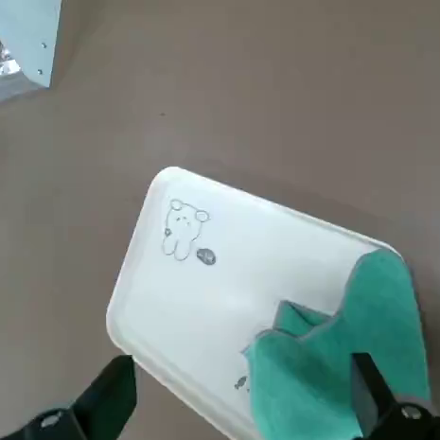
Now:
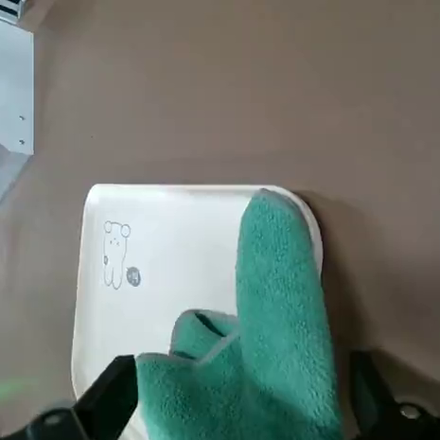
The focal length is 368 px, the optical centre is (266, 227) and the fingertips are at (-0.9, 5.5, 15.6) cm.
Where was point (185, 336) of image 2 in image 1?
[285, 319]
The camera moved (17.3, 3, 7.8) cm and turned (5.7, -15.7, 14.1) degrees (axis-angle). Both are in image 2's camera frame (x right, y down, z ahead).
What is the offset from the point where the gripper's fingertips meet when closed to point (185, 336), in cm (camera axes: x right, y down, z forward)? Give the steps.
Match in image 1: (285, 319)
Lens distortion: small
Without the rotation = (285, 319) rotated by (-5.7, 15.7, -14.1) degrees = (421, 345)
Parallax in x = 421 - 185 = 236 px
Pixels from centre = 421 - 266 = 155 px
Depth = (focal length × move right - pixels from centre × move ahead) / parallax = (368 × 17.3 - 155 × 7.8) / 236 = (6366.4 - 1209) / 236 = 5157.4 / 236 = 21.9 cm
Right of the camera = (x - centre x) × depth / focal length = (185 - 266) × 21.9 / 368 = -4.8 cm
Down from the camera = (y - centre y) × depth / focal length = (336 - 227) × 21.9 / 368 = 6.5 cm
From the fingertips = (right, down, depth) - fingertips = (-4.8, 6.5, 21.9) - (-0.9, 5.5, 15.6) = (-3.9, 1.0, 6.3) cm
Is that point where the fingertips would close? no
